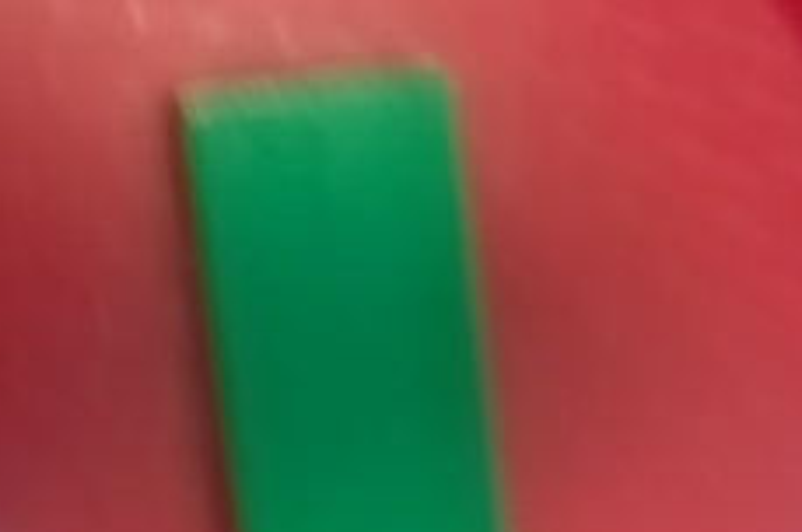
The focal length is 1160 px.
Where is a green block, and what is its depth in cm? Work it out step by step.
Pixel: (344, 358)
Endpoints: (214, 382), (485, 346)
Apparent span = √((485 − 214)² + (382 − 346)²) = 273 px
True span ≈ 3.4 cm
Distance from the camera = focal length × true span / apparent span = 1160 × 3.4 / 273 = 14.4 cm
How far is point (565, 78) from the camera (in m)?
0.16
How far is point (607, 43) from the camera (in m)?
0.16
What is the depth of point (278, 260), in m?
0.14
